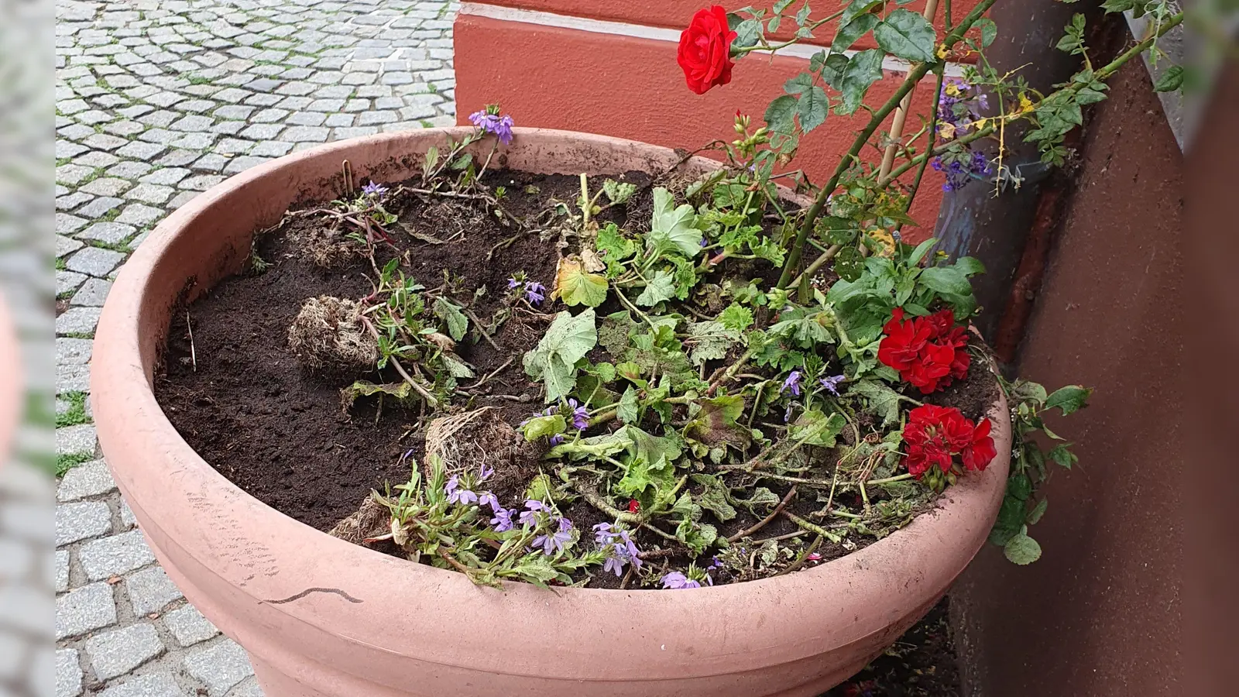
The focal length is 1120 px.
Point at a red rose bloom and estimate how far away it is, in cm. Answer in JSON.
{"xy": [926, 348], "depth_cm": 105.3}
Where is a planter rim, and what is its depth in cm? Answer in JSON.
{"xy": [363, 575], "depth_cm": 84.7}
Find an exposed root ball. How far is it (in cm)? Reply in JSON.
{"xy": [481, 447], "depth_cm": 101.0}
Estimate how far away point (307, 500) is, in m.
1.01
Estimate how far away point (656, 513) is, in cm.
100.7
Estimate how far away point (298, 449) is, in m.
1.07
